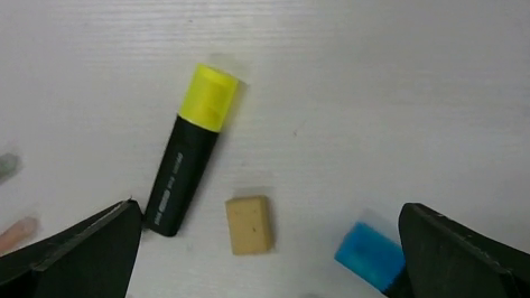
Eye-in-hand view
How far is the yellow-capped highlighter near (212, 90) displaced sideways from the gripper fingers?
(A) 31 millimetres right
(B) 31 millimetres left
B

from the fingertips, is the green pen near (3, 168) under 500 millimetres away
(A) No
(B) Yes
B

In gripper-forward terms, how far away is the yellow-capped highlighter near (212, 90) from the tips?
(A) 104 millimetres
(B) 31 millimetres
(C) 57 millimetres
A

